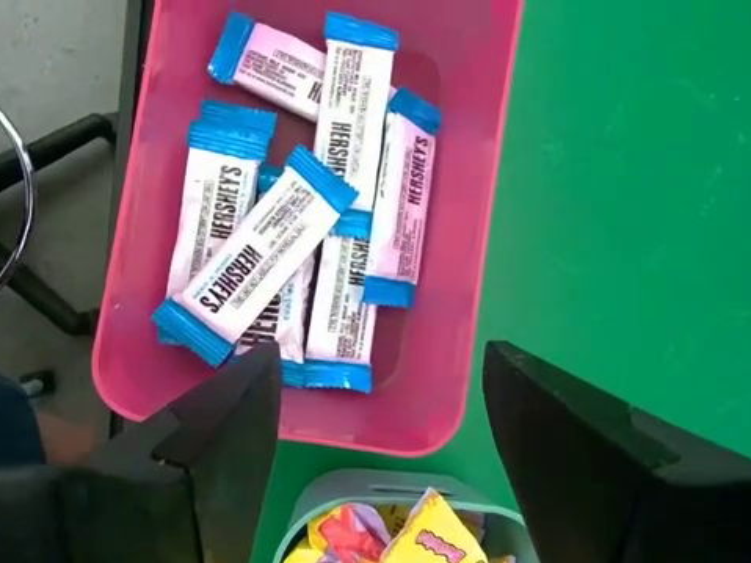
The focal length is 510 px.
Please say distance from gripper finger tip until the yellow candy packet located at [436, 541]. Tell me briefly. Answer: 10.5 cm.
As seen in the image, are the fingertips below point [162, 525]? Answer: No.
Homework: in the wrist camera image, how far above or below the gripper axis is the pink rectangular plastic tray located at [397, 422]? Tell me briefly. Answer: Shift 6.8 cm down to line up.
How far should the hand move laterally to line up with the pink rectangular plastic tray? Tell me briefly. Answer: Approximately 1.2 cm right.
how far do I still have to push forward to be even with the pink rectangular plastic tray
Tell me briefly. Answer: 7.3 cm more.
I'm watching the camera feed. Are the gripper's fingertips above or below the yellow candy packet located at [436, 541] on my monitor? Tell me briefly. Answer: The gripper's fingertips appear above the yellow candy packet located at [436, 541] in the photo.
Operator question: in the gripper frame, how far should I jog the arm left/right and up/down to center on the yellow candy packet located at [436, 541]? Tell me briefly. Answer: Move the gripper 2.4 cm right and 9.5 cm down.
